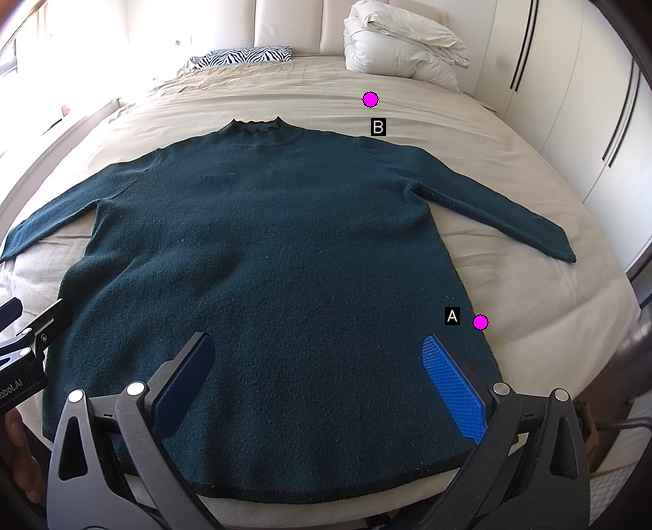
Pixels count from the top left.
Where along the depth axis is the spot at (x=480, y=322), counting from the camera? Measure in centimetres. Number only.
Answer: 24.2
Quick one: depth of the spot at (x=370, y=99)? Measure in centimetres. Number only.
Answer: 67.4
